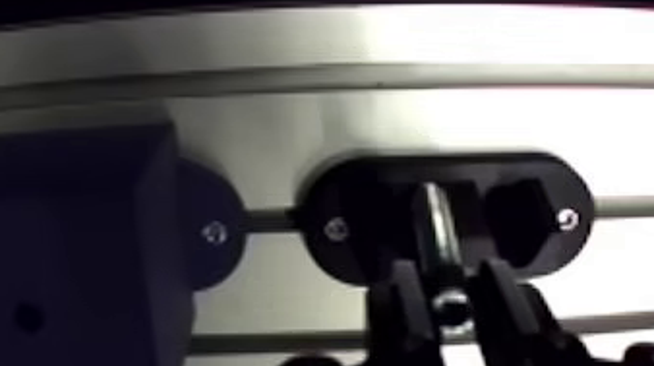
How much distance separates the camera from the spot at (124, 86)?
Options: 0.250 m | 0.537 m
0.250 m
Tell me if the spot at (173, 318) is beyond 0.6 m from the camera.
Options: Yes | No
No
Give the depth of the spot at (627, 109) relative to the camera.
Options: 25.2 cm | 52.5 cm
25.2 cm
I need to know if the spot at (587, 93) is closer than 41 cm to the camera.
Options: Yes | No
Yes
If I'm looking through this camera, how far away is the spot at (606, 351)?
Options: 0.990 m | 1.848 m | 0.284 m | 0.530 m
0.284 m
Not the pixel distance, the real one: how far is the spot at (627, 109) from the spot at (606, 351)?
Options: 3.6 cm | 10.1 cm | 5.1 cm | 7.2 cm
10.1 cm
